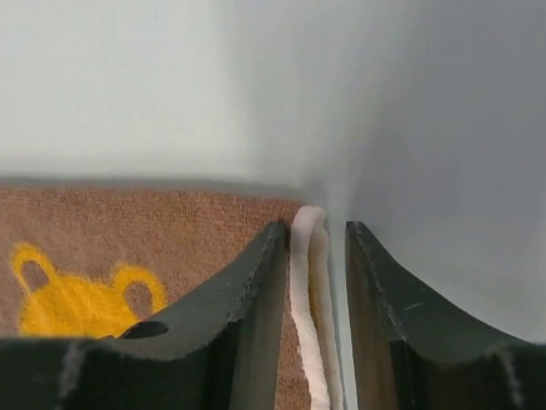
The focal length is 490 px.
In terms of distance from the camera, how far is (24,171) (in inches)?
10.94

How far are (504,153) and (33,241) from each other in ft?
0.72

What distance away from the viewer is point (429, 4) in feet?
0.46

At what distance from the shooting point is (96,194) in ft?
0.70

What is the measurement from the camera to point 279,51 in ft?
0.57

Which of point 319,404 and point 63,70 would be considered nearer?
point 319,404

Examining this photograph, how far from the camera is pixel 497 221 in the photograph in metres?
0.14

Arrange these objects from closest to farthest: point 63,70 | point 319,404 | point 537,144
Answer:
1. point 537,144
2. point 319,404
3. point 63,70

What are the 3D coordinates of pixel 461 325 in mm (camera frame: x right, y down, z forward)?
(32, 20, 76)

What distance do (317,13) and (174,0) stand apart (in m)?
0.07

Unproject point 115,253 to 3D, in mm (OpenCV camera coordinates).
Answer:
(-70, 21, 216)

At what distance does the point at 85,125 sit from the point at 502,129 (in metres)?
0.19

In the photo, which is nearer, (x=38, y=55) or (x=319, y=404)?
(x=319, y=404)

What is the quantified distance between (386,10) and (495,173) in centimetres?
6.2

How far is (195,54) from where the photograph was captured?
0.20m

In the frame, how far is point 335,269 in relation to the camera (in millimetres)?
172

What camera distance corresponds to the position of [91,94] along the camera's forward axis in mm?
234

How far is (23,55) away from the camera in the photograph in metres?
0.26

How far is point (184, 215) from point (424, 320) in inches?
5.12

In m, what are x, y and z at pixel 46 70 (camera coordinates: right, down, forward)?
(-0.114, -0.069, 0.248)

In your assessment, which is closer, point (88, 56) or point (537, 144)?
point (537, 144)

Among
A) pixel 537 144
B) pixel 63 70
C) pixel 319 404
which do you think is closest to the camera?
pixel 537 144

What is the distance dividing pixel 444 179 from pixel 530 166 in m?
0.03
